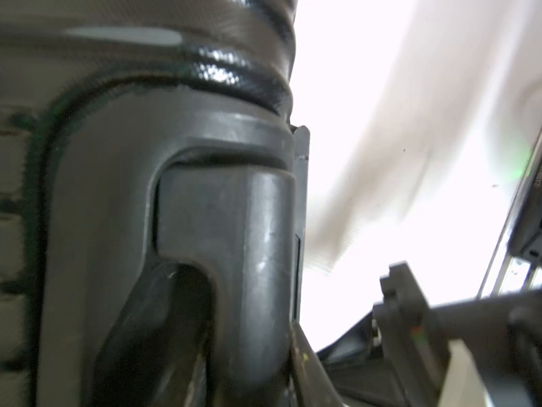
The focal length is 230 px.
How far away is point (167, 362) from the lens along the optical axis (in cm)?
6.4

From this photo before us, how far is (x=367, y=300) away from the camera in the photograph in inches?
11.02

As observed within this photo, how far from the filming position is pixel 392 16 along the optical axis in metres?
0.277

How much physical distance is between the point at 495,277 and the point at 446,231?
0.077 m

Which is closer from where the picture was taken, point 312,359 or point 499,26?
point 312,359

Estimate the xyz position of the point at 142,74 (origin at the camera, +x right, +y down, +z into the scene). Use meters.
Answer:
(-0.030, -0.028, 0.049)

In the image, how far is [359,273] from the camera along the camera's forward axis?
0.914 feet

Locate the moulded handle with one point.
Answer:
(223, 229)

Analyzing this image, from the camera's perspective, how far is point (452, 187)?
28.5cm

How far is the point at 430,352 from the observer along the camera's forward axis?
0.422 ft

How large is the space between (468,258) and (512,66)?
0.696 feet

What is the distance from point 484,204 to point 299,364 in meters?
0.324

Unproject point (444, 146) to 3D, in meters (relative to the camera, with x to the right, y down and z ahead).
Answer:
(0.198, -0.062, 0.284)

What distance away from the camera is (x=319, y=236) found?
27.4 cm

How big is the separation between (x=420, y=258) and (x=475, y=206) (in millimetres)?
85

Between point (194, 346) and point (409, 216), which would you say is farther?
point (409, 216)

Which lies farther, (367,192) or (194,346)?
(367,192)

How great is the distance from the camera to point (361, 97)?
0.276 meters
